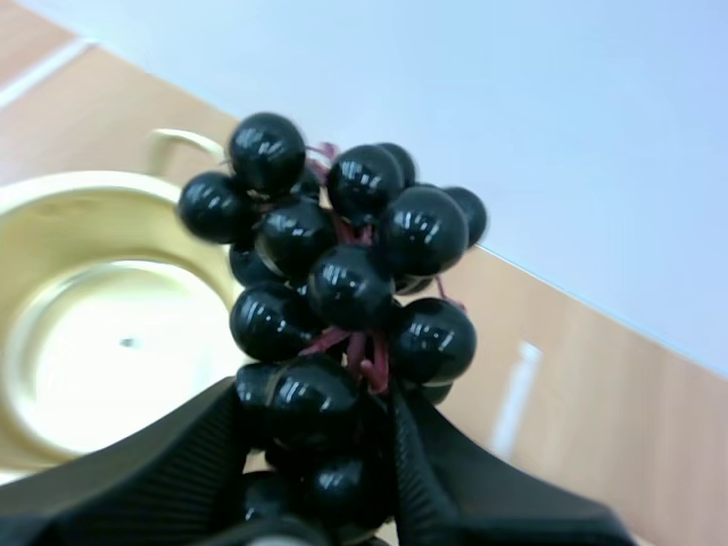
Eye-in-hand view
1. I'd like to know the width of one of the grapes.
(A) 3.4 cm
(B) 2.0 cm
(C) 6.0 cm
B
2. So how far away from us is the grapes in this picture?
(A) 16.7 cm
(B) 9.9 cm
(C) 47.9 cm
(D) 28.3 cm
B
